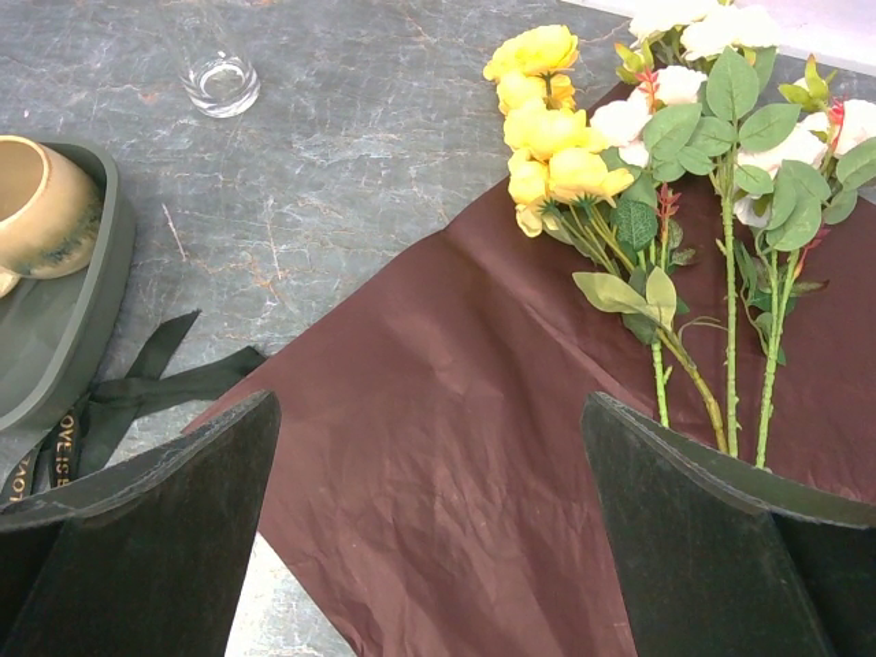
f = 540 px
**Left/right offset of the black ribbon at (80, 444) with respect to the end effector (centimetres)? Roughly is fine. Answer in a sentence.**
In the left-right direction, the black ribbon at (80, 444) is displaced from the claw by 27 centimetres to the left.

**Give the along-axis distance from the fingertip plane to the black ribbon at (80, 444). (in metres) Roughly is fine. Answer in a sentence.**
Along the gripper's pointing direction, the black ribbon at (80, 444) lies ahead of the fingertips by 0.11 metres.

